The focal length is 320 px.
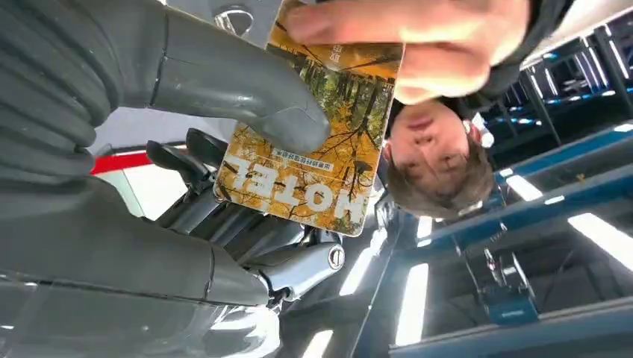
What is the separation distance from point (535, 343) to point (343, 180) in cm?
249.5

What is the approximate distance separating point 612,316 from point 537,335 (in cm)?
40.0

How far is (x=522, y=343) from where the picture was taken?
6.537ft

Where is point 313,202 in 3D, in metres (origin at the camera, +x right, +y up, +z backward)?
(-0.001, -0.008, -0.116)

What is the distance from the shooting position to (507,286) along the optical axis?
6.320ft

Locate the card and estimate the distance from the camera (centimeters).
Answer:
(328,195), 11.6 centimeters

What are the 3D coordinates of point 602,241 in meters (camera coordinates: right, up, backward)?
(2.172, -0.456, -2.430)

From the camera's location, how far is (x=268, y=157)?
0.116 m

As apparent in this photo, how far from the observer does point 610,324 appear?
1.830m

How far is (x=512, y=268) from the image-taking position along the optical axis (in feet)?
6.366

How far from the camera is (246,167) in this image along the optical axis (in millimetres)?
115

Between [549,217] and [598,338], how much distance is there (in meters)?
1.559

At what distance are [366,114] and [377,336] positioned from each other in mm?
3040

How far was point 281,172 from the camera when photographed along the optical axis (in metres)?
0.116

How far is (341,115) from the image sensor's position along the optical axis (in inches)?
4.70
